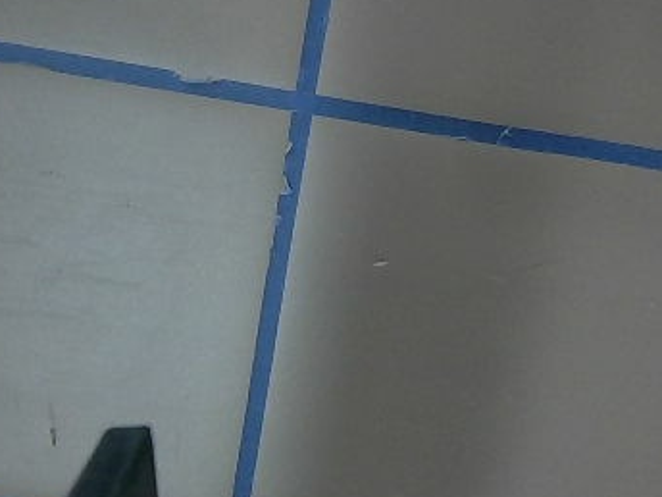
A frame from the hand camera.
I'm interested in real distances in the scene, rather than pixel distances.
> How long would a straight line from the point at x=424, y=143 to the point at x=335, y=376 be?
Approximately 12.6 cm.
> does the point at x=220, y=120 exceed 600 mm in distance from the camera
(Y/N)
N.
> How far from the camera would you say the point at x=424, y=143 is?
Maybe 43.3 cm.
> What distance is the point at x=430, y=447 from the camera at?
Estimated at 46.7 cm.
